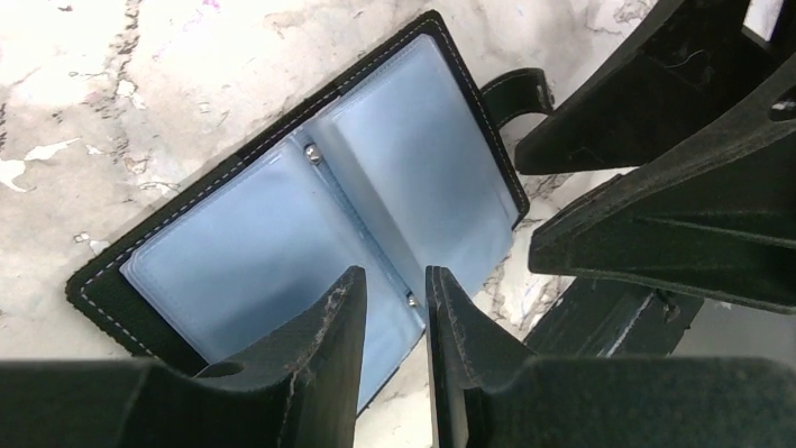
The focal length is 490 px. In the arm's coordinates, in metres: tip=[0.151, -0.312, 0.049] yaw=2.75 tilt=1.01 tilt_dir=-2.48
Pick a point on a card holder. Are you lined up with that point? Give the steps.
Card holder: pixel (373, 186)
Spot straight below the gripper: (337, 263)
Offset right in the picture: about 0.009 m
Offset up in the picture: about 0.029 m
Picture right, in the arm's axes = (cos(yaw), sin(yaw)) = (cos(2.75), sin(2.75)) = (-0.924, 0.382)
Picture up, in the arm's axes = (-sin(yaw), cos(yaw)) = (-0.382, -0.924)
Move = offset right * picture right + offset up * picture up = 0.009 * (-0.924, 0.382) + 0.029 * (-0.382, -0.924) = (-0.019, -0.023) m
Target = tip + move = (0.151, -0.312) + (-0.019, -0.023) = (0.132, -0.335) m
Length of the move = sqrt((-0.019)^2 + (-0.023)^2) = 0.030 m
Lined up (within 0.02 m)? 0.030 >= 0.02, so no
